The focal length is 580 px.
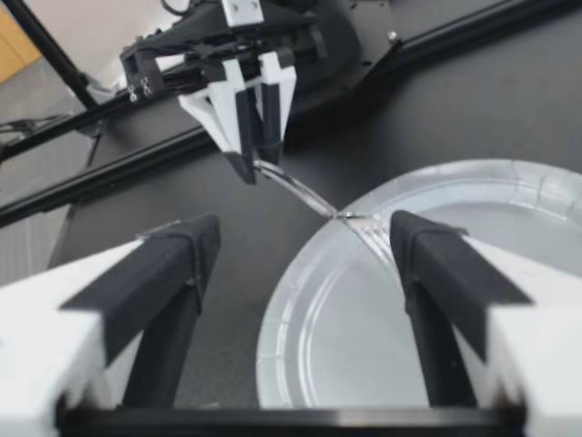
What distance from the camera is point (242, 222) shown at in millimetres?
527

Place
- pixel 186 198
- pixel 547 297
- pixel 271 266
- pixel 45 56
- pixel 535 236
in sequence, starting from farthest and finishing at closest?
1. pixel 45 56
2. pixel 186 198
3. pixel 271 266
4. pixel 535 236
5. pixel 547 297

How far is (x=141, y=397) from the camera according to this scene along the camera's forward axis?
97 mm

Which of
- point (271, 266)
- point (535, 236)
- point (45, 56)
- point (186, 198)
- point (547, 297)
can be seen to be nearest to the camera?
point (547, 297)

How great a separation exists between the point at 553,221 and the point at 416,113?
18.8 cm

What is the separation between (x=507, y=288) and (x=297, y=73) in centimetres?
52.0

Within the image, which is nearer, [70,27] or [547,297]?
[547,297]

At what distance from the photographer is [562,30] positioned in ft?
1.699

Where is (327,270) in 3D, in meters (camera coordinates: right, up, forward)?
(0.029, -0.032, 0.431)

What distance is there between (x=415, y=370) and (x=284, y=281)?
0.125 meters

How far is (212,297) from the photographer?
0.477 meters

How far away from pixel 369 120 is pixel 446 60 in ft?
0.322

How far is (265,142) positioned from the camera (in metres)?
0.388

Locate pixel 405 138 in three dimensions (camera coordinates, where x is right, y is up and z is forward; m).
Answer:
(0.102, 0.077, 0.509)

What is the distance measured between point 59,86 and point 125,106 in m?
2.403

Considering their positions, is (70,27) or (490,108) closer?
(490,108)

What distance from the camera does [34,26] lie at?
2.404 ft

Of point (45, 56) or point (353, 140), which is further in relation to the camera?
point (45, 56)

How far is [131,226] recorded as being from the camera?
1.974ft

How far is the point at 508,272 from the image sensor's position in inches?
3.12

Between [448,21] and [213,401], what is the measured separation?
0.431m

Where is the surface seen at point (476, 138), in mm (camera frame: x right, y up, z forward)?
(152, 72, 470)

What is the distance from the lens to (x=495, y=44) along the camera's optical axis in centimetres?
54.7
